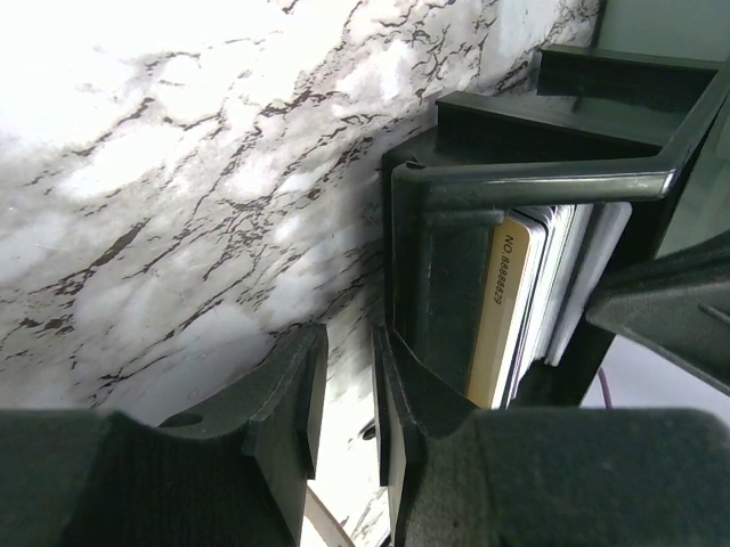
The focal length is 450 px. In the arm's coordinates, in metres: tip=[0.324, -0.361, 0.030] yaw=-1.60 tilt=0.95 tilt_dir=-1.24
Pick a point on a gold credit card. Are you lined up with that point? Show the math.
Gold credit card: at (518, 239)
Where the gripper would land if lowered straight down: (322, 322)
Offset right in the picture ≈ 0.026 m
Offset up in the picture ≈ 0.039 m
Picture right, in the arm's axes = (cos(yaw), sin(yaw)) = (cos(-1.60), sin(-1.60)) = (-0.029, -1.000)
Picture up, in the arm's axes = (-sin(yaw), cos(yaw)) = (1.000, -0.029)
Move = offset right × picture right + offset up × picture up = 0.026 × (-0.029, -1.000) + 0.039 × (1.000, -0.029) = (0.038, -0.027) m
New position = tip + move = (0.324, -0.361) + (0.038, -0.027) = (0.362, -0.388) m
Distance to move = √(0.038² + (-0.027)²) = 0.047 m
Lined up (within 0.02 m)? 0.047 ≥ 0.02, so no
